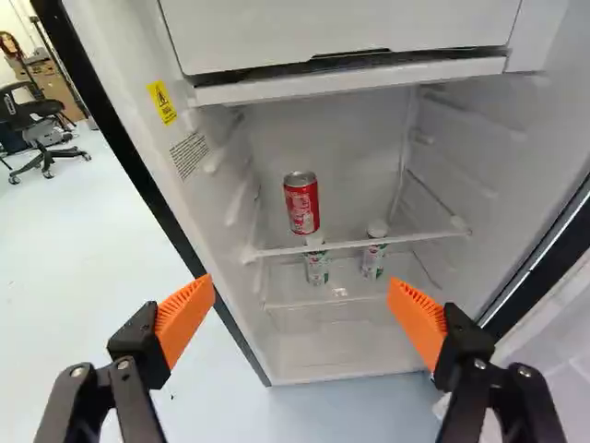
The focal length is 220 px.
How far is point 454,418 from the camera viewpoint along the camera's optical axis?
0.081 metres

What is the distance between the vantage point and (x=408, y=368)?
0.560m

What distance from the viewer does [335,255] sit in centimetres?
59.0

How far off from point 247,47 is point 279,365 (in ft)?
2.048

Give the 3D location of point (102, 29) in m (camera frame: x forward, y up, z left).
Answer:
(0.132, 0.129, 0.129)

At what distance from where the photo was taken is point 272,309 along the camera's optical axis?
510 millimetres

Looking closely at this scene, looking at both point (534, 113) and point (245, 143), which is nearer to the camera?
point (534, 113)

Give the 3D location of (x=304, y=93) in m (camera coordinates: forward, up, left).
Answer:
(0.239, 0.151, 0.000)

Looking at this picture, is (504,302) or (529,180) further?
(504,302)

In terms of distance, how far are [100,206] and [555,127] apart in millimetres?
1915

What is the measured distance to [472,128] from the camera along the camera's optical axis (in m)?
0.343

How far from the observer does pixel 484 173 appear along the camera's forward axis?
0.334 metres

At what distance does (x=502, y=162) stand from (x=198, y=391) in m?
0.780

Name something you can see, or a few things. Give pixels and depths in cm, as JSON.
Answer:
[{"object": "shelf", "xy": [359, 245], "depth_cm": 38.2}, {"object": "fridge", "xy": [138, 111], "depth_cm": 16.3}]

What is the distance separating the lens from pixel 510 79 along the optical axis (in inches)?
10.60

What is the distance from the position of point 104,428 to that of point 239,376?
0.325 metres

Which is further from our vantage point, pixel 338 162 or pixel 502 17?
pixel 338 162

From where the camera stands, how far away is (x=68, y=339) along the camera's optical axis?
67.8 cm
